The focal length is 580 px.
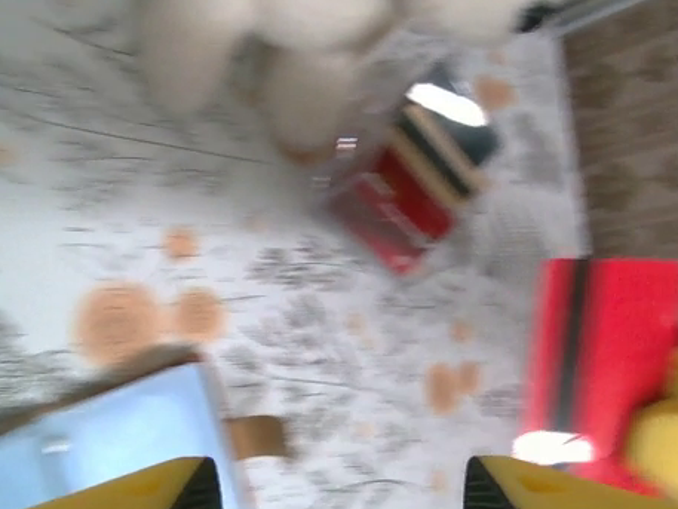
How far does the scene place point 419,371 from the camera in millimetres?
424

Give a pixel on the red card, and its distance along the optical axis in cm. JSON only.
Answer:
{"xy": [601, 345], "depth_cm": 14.0}

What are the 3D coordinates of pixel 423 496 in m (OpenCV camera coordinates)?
(0.060, 0.171, 0.404)

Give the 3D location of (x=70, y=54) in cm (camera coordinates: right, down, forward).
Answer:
(-12.5, -9.3, 26.8)

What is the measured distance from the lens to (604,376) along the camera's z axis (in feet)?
0.464

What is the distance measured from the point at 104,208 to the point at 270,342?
11.6cm

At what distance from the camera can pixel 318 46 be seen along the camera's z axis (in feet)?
0.961

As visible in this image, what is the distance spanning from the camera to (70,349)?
246mm

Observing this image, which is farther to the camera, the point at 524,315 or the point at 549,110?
the point at 549,110

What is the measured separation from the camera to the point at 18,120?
0.246 metres

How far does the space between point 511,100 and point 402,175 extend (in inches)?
12.22

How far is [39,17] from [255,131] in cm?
12.6

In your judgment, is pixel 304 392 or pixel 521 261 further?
pixel 521 261

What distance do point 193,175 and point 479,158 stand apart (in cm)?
21.0

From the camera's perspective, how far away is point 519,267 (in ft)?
1.882

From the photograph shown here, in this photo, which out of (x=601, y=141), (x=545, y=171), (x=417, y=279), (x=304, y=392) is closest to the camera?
(x=304, y=392)

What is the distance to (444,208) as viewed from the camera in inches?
15.77

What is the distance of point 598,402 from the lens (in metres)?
0.142
